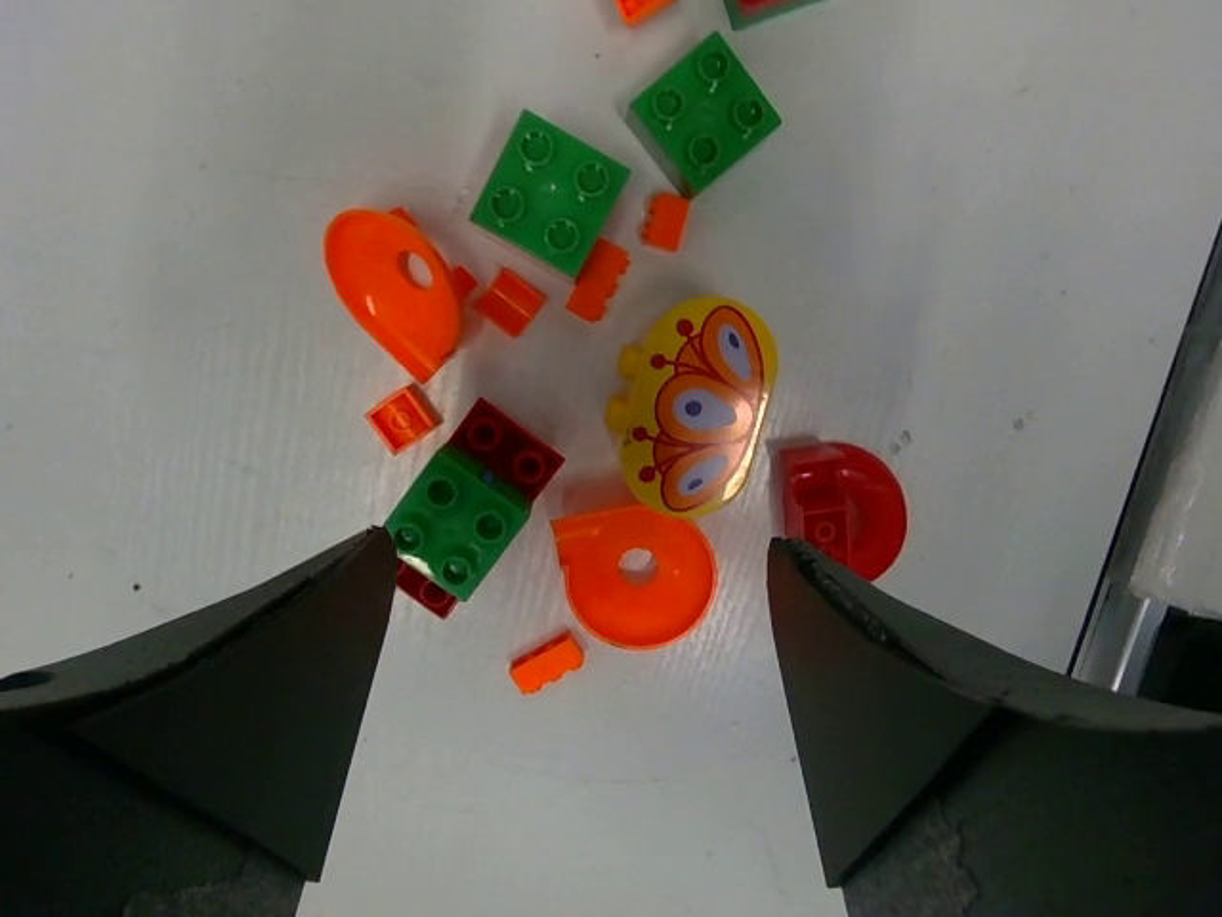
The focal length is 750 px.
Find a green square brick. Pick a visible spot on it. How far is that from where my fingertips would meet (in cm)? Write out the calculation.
Where the fingertips would meet: pixel (578, 552), depth ≈ 14.9 cm
Green square brick: pixel (554, 190), depth ≈ 19.2 cm
Ahead = object depth - fingertip depth = 19.2 - 14.9 = 4.3 cm
Right of the fingertips ≈ -0.8 cm
Down from the fingertips ≈ -8.8 cm
Distance = √(ahead² + right² + down²) = √(4.3² + (-0.8)² + (-8.8)²) = 9.8 cm
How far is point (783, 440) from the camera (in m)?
0.246
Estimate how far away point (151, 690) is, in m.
0.074
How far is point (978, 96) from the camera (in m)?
0.229
